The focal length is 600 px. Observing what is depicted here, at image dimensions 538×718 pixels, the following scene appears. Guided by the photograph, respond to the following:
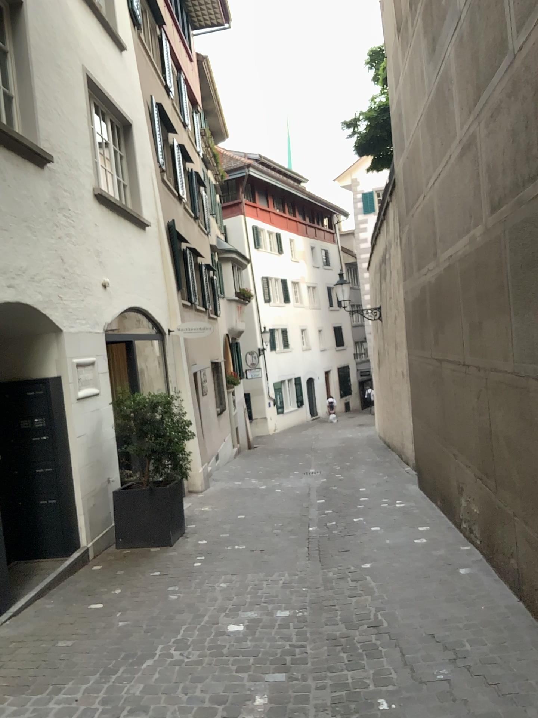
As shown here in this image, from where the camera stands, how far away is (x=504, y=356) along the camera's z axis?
3602 mm

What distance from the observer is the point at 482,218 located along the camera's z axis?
149 inches

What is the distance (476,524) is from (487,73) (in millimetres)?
3191

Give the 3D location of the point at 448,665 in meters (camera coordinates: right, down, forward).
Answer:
(0.92, 1.59, 3.11)

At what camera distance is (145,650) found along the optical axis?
11.9ft

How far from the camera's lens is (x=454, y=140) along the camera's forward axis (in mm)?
4418

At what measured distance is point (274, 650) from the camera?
3.50 metres

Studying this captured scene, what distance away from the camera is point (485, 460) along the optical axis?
169 inches

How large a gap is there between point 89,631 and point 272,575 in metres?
1.49

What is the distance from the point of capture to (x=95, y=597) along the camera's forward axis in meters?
4.68

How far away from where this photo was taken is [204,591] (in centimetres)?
462

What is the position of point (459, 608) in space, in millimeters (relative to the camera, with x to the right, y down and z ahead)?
(1184, 1572, 3768)

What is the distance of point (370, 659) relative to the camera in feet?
10.8

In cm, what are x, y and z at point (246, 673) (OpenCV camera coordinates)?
(-13, 171, 325)
